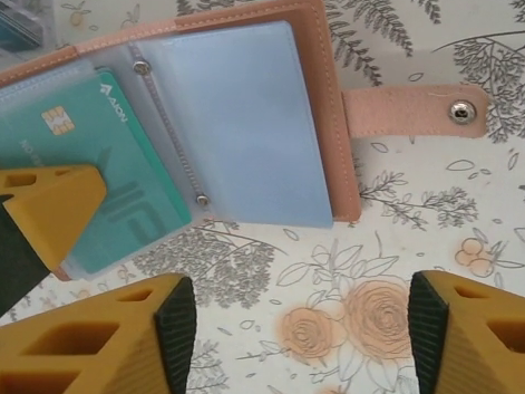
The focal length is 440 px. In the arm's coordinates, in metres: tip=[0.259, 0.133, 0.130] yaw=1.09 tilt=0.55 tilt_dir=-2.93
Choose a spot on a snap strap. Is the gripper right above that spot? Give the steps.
Snap strap: at (416, 113)
Going straight down, the gripper lands at: (395, 197)
Error right in the image ≈ 0.013 m
Error up in the image ≈ 0.038 m
Image right, in the arm's axes = (cos(yaw), sin(yaw)) = (cos(1.09), sin(1.09)) = (0.462, 0.887)
Image up, in the arm's axes = (-sin(yaw), cos(yaw)) = (-0.887, 0.462)
Move = error right × image right + error up × image up = 0.013 × (0.462, 0.887) + 0.038 × (-0.887, 0.462) = (-0.028, 0.029) m
Goal = tip + move = (0.259, 0.133) + (-0.028, 0.029) = (0.231, 0.162) m
Length of the move = √((-0.028)² + 0.029²) = 0.040 m
Lined up (within 0.02 m)? 0.040 ≥ 0.02, so no
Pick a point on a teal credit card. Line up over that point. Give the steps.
Teal credit card: at (109, 169)
Going straight down, the gripper lands at: (395, 197)
Error right in the image ≈ -0.111 m
Error up in the image ≈ 0.016 m
Image right, in the arm's axes = (cos(yaw), sin(yaw)) = (cos(1.09), sin(1.09)) = (0.462, 0.887)
Image up, in the arm's axes = (-sin(yaw), cos(yaw)) = (-0.887, 0.462)
Move = error right × image right + error up × image up = -0.111 × (0.462, 0.887) + 0.016 × (-0.887, 0.462) = (-0.065, -0.091) m
Goal = tip + move = (0.259, 0.133) + (-0.065, -0.091) = (0.194, 0.042) m
Length of the move = √((-0.065)² + (-0.091)²) = 0.112 m
Already lined up (within 0.02 m)? 0.112 ≥ 0.02, so no
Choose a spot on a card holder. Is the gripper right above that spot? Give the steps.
Card holder: at (327, 102)
Going straight down, the gripper lands at: (395, 197)
Error right in the image ≈ -0.020 m
Error up in the image ≈ 0.043 m
Image right, in the arm's axes = (cos(yaw), sin(yaw)) = (cos(1.09), sin(1.09)) = (0.462, 0.887)
Image up, in the arm's axes = (-sin(yaw), cos(yaw)) = (-0.887, 0.462)
Move = error right × image right + error up × image up = -0.020 × (0.462, 0.887) + 0.043 × (-0.887, 0.462) = (-0.047, 0.002) m
Goal = tip + move = (0.259, 0.133) + (-0.047, 0.002) = (0.212, 0.135) m
Length of the move = √((-0.047)² + 0.002²) = 0.047 m
Lined up (within 0.02 m)? 0.047 ≥ 0.02, so no
